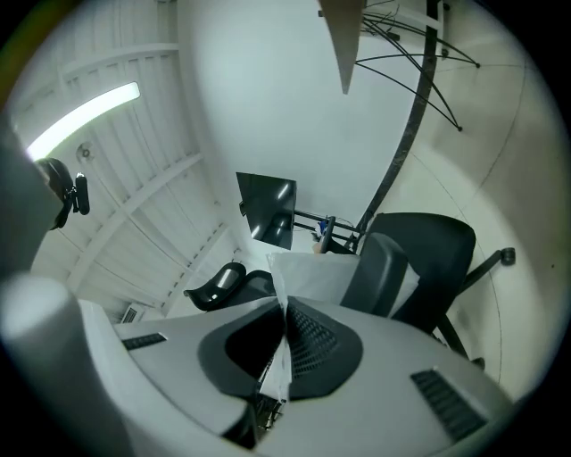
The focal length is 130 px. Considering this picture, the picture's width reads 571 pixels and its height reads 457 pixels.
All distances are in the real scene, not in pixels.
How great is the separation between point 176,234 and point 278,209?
5.997ft

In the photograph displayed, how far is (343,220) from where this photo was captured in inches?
67.47

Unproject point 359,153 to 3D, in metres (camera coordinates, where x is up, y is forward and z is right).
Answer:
(0.704, 1.083, 0.708)

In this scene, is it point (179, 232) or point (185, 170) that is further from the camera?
point (179, 232)

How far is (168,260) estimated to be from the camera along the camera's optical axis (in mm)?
1818

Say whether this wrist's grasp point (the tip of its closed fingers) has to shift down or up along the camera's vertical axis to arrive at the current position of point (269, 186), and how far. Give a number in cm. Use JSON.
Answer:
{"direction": "up", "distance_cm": 47.6}

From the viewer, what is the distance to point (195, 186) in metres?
2.026

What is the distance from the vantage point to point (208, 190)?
2318 mm

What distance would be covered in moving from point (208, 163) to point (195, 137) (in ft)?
1.465

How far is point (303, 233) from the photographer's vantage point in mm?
2215

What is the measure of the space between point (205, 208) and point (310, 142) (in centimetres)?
221.9

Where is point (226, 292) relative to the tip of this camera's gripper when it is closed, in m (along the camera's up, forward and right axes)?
(-0.239, 0.435, -0.258)

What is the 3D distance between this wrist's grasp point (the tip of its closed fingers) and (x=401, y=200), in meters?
1.355

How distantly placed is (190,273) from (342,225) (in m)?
2.760

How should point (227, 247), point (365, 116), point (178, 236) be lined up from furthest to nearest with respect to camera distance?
point (227, 247) > point (178, 236) > point (365, 116)

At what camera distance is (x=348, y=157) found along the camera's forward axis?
3.799ft

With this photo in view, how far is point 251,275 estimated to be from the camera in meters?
0.692

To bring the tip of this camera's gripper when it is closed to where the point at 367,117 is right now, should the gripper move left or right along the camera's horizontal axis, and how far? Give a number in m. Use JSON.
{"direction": "right", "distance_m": 0.694}

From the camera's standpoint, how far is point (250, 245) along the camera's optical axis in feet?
10.995

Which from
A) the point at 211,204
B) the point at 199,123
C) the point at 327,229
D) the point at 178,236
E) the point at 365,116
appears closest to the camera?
the point at 327,229

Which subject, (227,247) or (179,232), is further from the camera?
(227,247)

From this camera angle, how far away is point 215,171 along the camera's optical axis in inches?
76.53

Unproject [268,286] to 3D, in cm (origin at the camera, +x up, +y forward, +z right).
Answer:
(-28.9, 62.7, -8.4)

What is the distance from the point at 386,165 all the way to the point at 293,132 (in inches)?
37.93

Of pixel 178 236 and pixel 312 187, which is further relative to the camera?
pixel 178 236

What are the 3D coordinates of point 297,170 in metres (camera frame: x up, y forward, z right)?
(0.658, 1.466, 0.141)

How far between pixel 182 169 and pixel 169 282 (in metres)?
1.949
